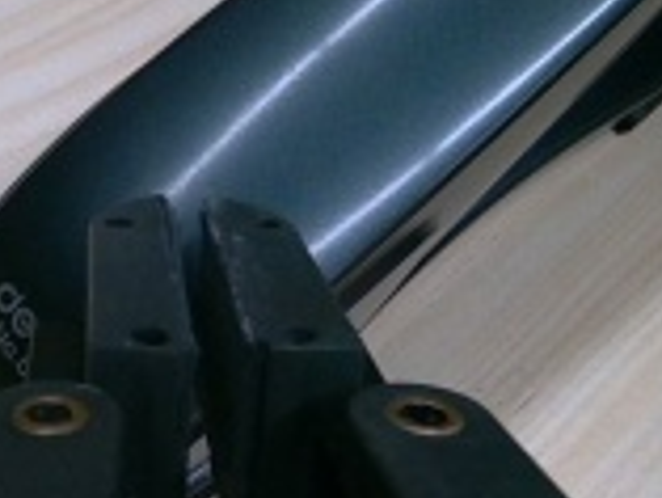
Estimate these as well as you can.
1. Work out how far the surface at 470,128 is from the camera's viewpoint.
129 millimetres
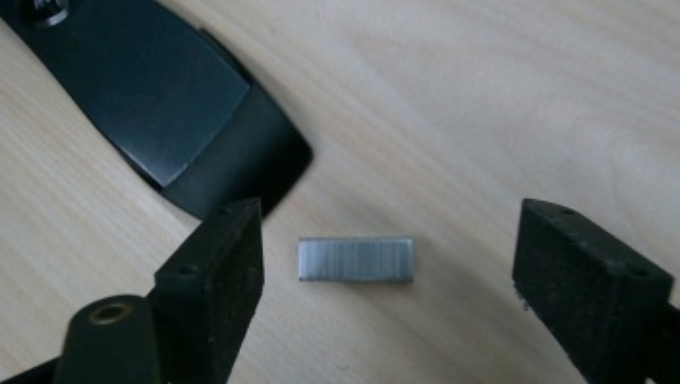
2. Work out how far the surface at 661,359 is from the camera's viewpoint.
63 millimetres
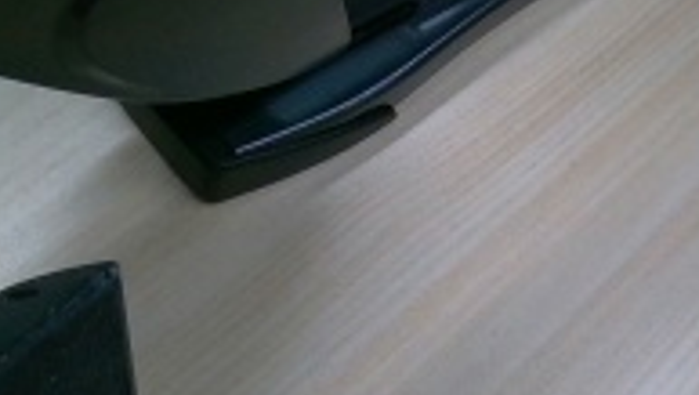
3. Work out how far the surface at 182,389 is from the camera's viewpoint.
163 millimetres
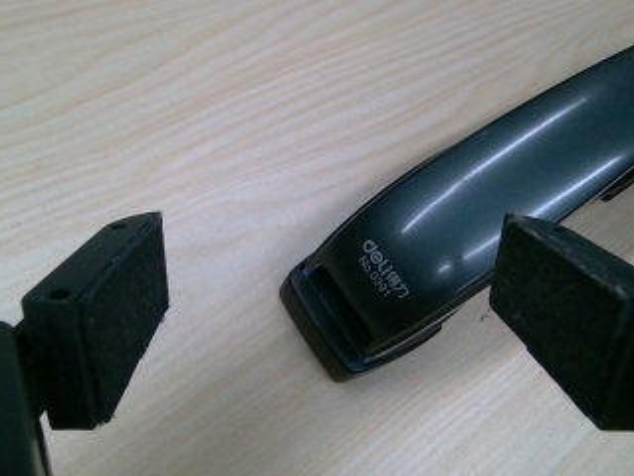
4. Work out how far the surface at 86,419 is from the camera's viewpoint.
72 millimetres
